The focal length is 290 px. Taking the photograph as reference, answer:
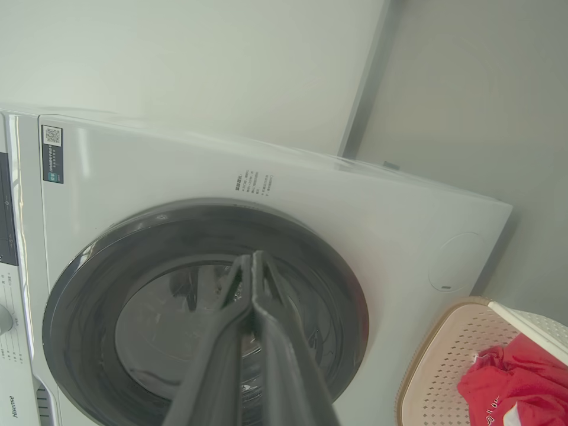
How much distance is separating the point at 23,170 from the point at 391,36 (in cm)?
102.6

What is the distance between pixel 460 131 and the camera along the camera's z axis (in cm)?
67.9

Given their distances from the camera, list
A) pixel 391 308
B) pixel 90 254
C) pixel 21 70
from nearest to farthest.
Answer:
pixel 90 254 → pixel 391 308 → pixel 21 70

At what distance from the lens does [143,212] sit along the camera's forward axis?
355 mm

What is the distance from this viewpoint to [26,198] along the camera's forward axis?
0.338 metres

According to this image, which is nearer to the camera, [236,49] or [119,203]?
[119,203]

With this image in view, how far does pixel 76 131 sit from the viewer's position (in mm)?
317

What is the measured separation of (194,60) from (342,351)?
84.0cm

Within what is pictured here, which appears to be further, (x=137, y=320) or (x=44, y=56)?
(x=44, y=56)

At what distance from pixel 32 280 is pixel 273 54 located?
0.836m

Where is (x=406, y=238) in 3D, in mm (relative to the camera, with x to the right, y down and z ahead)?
(184, 40, 466)

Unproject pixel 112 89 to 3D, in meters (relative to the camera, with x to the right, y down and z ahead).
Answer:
(-0.494, -0.357, 0.817)

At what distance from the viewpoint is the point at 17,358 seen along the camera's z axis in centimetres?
40.6

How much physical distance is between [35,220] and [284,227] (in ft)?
1.055

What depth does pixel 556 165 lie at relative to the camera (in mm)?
489

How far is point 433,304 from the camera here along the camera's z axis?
0.528m

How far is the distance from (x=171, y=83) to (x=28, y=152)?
0.609 metres

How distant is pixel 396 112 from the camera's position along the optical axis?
90.1 centimetres

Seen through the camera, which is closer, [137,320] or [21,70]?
[137,320]

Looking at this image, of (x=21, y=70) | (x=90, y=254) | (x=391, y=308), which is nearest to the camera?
(x=90, y=254)

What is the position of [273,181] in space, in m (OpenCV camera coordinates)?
(-0.015, -0.040, 0.382)

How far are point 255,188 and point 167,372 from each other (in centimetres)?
34.9

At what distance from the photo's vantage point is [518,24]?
590 mm
